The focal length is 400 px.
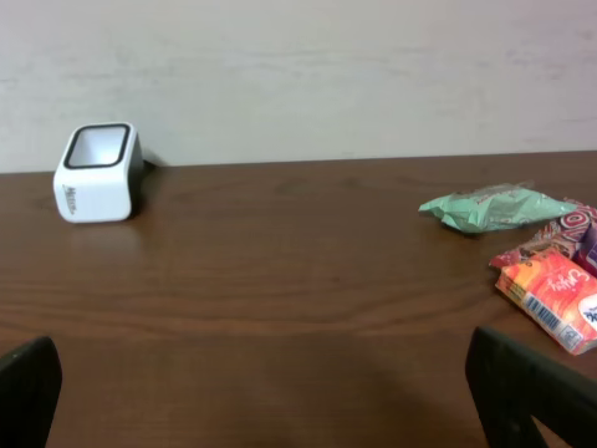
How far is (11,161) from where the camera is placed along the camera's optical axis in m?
0.589

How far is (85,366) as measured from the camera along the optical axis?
290 millimetres

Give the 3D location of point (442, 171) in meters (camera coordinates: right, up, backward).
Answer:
(0.197, 0.074, -0.582)

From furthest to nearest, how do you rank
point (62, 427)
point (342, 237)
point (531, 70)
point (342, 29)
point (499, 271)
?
point (531, 70) > point (342, 29) > point (342, 237) > point (499, 271) > point (62, 427)

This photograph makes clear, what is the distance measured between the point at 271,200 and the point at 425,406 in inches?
11.97

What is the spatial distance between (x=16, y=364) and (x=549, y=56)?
66.9 cm

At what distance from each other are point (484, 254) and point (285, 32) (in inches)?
14.09

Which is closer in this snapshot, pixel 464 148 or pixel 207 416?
pixel 207 416

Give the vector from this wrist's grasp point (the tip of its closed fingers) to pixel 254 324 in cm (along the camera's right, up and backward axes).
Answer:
(-2.7, -4.8, -23.7)

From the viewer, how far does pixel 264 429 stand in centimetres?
25.4

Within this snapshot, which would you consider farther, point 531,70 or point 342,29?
point 531,70

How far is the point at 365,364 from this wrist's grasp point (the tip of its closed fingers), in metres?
0.224

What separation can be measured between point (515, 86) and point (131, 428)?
61.2 cm

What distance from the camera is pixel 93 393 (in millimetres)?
271

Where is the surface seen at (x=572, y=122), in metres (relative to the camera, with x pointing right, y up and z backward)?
(0.388, 0.145, -0.614)

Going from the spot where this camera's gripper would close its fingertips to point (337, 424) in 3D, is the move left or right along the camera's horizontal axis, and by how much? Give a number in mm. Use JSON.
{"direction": "right", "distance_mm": 34}

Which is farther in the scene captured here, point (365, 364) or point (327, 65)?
point (327, 65)

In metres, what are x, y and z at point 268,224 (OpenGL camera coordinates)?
(-0.036, -0.001, -0.463)

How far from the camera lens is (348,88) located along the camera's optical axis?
566mm

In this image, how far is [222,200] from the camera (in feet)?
1.678

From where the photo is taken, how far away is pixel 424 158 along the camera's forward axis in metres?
0.621

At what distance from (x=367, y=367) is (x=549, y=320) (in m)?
0.142

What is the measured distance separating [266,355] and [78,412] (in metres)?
0.136

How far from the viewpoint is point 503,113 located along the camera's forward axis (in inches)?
23.61

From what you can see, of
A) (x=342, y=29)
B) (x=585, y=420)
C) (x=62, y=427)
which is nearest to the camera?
(x=585, y=420)

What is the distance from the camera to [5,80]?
52.6 cm

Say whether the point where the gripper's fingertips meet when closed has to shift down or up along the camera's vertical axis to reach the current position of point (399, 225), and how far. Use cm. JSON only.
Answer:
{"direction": "up", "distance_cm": 3.2}
